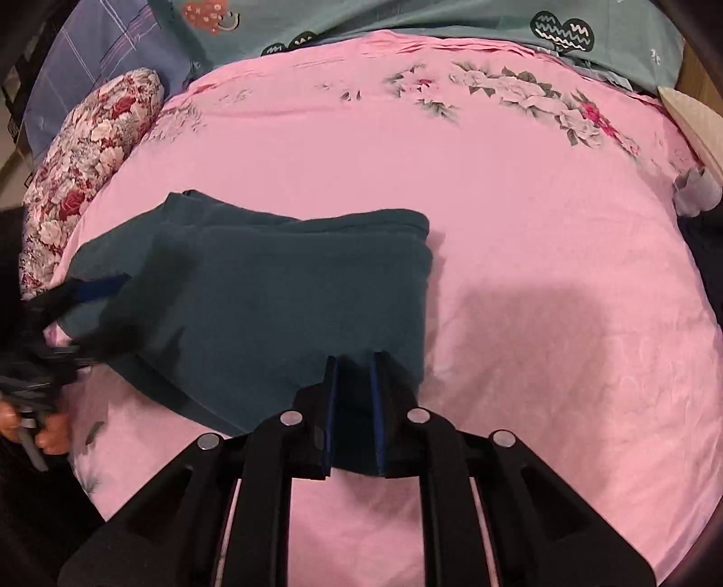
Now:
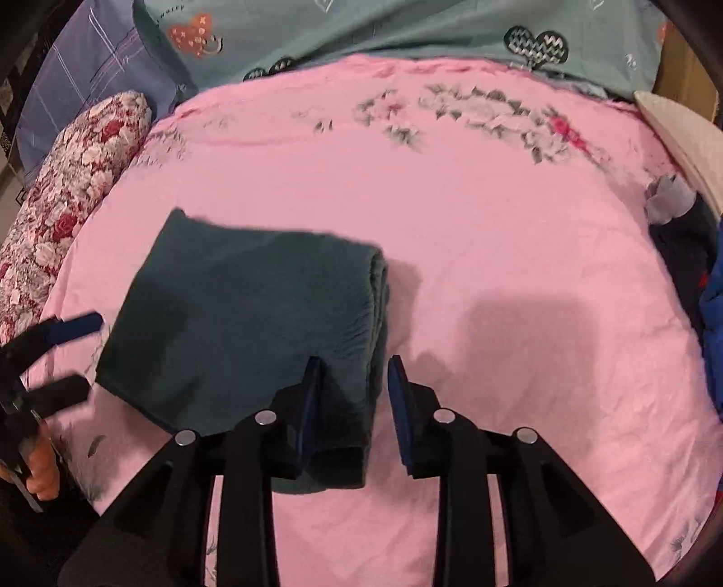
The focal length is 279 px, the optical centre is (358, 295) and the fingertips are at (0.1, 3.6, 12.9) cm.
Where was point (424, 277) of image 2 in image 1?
[458, 257]
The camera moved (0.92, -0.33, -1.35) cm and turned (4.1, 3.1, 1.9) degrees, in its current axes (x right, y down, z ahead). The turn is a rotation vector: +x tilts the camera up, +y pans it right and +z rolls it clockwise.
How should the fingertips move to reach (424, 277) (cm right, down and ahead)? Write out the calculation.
Match in image 1: (458, 257)
Lens distortion: too large to triangulate
Depth by eye ≈ 17.5 cm
Right of the camera ≈ 4.3 cm
Down from the camera ≈ -1.1 cm
From the fingertips = (right, down, depth) − fingertips = (4.3, -1.1, 17.5) − (0.1, 3.6, 12.9) = (4.2, -4.7, 4.6) cm
Between the fingers? no
